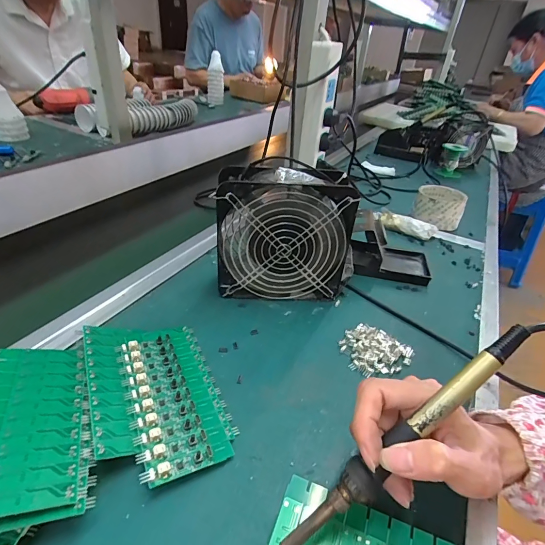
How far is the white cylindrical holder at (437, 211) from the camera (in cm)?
64.0
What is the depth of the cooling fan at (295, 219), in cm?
40.6
